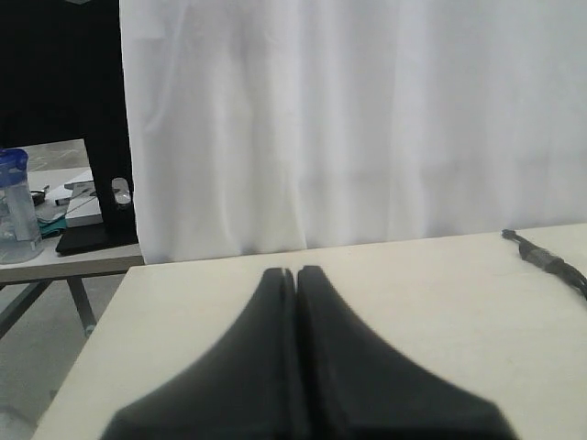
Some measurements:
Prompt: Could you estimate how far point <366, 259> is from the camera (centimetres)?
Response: 66.8 centimetres

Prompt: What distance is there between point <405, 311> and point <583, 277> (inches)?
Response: 8.9 inches

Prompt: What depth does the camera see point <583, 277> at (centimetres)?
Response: 55.7 centimetres

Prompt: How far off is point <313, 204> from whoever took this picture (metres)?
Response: 0.699 metres

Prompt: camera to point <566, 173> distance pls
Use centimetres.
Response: 71.5 centimetres

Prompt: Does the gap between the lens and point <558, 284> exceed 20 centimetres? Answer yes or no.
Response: yes

